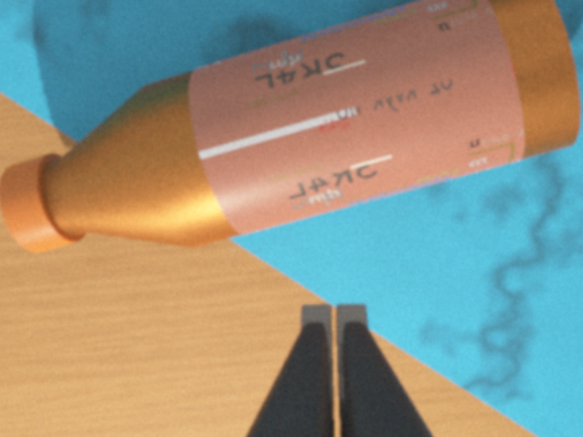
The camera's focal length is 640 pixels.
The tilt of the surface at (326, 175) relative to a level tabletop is 19 degrees.
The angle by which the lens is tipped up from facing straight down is 23 degrees.
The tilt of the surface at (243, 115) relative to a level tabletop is 31 degrees.
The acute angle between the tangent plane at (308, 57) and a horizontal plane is 58 degrees.
